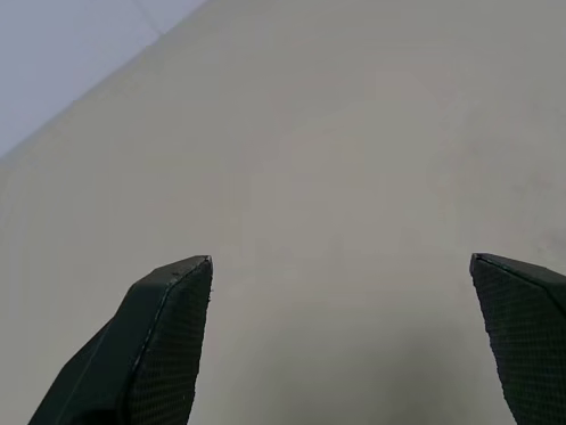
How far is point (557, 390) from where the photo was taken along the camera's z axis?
0.069 metres

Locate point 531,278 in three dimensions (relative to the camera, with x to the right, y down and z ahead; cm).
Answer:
(4.4, 1.2, 7.8)

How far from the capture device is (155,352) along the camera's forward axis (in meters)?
0.065

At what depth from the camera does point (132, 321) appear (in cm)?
6.8

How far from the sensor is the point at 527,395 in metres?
0.078

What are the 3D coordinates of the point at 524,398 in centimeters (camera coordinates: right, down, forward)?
(4.4, 3.4, 7.9)

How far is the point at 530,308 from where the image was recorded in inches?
3.02

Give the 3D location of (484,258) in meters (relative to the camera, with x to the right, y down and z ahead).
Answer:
(0.044, 0.010, 0.097)

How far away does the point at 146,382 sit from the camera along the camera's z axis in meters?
0.062

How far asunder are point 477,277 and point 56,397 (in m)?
0.085

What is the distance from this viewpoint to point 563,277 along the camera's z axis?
78 millimetres

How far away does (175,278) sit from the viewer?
3.19 inches

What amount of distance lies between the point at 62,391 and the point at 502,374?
80mm

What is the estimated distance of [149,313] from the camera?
6.9cm

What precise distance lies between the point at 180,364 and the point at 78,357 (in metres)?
0.018
